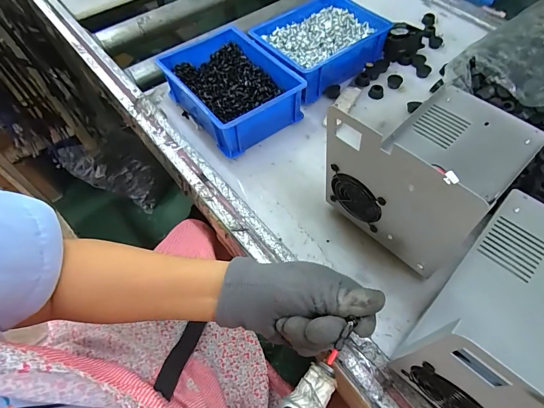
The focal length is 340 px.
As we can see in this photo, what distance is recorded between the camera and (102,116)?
1380 mm

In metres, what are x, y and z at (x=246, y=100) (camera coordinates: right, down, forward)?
(-0.038, -0.154, 0.524)

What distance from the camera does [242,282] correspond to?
11.02 inches

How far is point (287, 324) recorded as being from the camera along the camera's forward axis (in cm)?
26.7

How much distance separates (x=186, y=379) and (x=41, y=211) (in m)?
0.230

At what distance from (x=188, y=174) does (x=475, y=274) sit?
38.2 cm

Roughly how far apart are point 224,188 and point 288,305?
236 millimetres

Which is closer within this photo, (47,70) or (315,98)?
(315,98)

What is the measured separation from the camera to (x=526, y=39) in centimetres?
50.9

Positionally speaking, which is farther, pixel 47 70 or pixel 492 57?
pixel 47 70

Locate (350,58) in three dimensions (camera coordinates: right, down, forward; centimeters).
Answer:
(12.8, -23.3, 56.0)

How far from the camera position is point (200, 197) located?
1.528ft

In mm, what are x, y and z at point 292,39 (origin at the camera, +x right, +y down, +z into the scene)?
(35, -275, 590)

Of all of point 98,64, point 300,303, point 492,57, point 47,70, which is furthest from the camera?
point 47,70

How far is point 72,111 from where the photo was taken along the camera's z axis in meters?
1.168

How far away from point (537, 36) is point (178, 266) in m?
0.608

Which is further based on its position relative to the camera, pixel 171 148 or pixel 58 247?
pixel 171 148

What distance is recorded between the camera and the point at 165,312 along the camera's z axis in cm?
31.4

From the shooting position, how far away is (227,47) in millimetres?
577

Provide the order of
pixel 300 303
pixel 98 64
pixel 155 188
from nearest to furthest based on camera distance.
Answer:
pixel 300 303 → pixel 98 64 → pixel 155 188

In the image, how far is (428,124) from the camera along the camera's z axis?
47.5 cm

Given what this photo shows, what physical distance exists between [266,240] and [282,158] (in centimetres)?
14.0

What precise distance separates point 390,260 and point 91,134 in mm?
1247
